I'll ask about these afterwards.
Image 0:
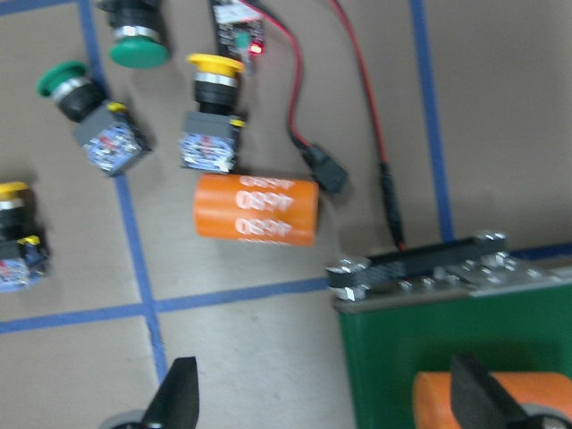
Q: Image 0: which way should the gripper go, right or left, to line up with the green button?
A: Left.
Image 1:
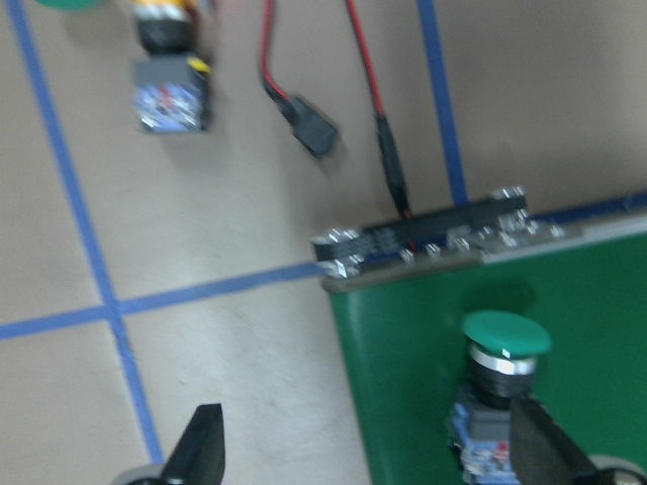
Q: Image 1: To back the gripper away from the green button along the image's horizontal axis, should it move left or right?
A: Left.
